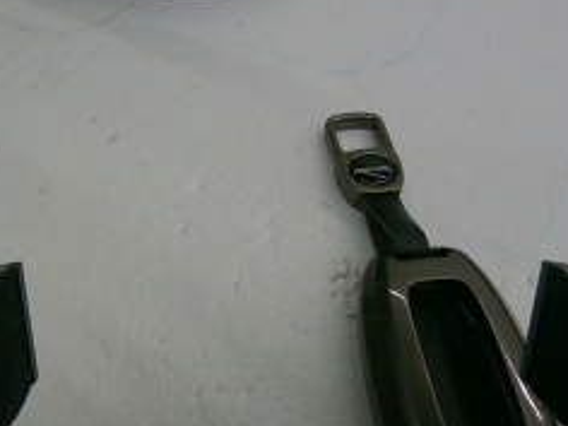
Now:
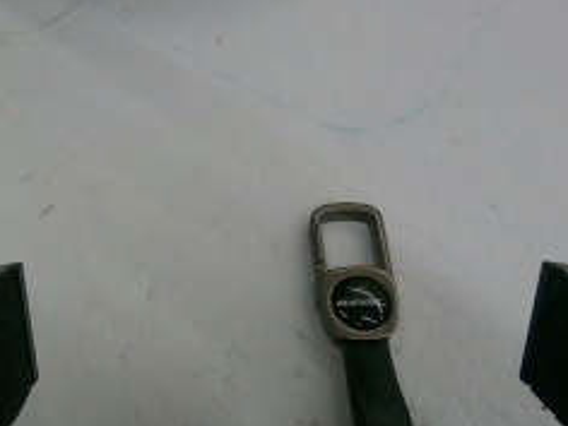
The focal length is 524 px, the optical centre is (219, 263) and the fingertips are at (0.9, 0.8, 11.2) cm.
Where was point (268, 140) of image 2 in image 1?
[285, 83]
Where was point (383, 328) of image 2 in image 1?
[394, 183]
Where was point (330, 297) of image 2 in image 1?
[348, 168]
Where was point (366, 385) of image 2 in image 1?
[384, 217]
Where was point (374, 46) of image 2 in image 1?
[361, 20]
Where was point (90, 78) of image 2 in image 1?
[138, 54]
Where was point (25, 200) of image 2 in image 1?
[94, 134]
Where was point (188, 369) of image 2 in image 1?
[239, 232]
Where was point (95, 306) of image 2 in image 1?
[158, 197]
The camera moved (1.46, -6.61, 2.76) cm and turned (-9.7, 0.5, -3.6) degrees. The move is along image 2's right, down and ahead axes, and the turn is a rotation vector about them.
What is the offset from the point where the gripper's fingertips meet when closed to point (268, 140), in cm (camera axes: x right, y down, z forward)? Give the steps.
Same point in image 1: (285, 83)
Lens distortion: small
Corrected for the turn = (285, 83) rotated by (9.7, -0.5, 3.6) degrees = (300, -18)
Disparity in y = -18 − 140 = -158 px
Pixels from centre = -18 − 263 = -281 px
Depth = (focal length × move down − pixels from centre × move ahead) / disparity = (524 × (-6.61) − (-281) × 2.76) / (-158) = (-3463.64 − (-775.56)) / (-158) = -2688.08 / (-158) = 17.0 cm
Right of the camera = (x − centre x) × depth / focal length = (268 − 219) × 17.0 / 524 = 1.6 cm
Down from the camera = (y − centre y) × depth / focal length = (140 − 263) × 17.0 / 524 = -4.0 cm
Offset = (right, down, depth) − fingertips = (1.6, -4.0, 17.0) − (0.9, 0.8, 11.2) = (0.7, -4.8, 5.8) cm
Between the fingers? no
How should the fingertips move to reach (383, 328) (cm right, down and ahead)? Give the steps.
Same point in image 1: (394, 183)
Lens distortion: small
Corrected for the turn = (394, 183) rotated by (9.7, -0.5, 3.6) degrees = (403, 101)
Disparity in y = 101 − 328 = -227 px
Pixels from centre = 101 − 263 = -162 px
Depth = (focal length × move down − pixels from centre × move ahead) / disparity = (524 × (-6.61) − (-162) × 2.76) / (-227) = (-3463.64 − (-447.12)) / (-227) = -3016.52 / (-227) = 13.3 cm
Right of the camera = (x − centre x) × depth / focal length = (383 − 219) × 13.3 / 524 = 4.2 cm
Down from the camera = (y − centre y) × depth / focal length = (328 − 263) × 13.3 / 524 = 1.6 cm
Offset = (right, down, depth) − fingertips = (4.2, 1.6, 13.3) − (0.9, 0.8, 11.2) = (3.3, 0.8, 2.1) cm
Between the fingers? no
